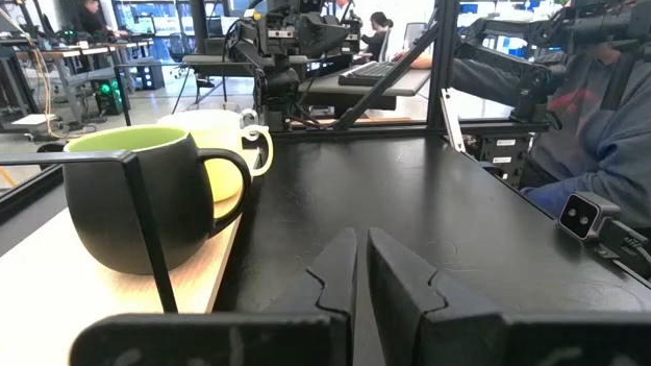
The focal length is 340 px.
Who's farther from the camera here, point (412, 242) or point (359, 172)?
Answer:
Point (359, 172)
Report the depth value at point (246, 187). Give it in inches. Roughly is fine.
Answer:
Approximately 12 inches
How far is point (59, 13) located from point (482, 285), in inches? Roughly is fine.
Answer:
Approximately 190 inches
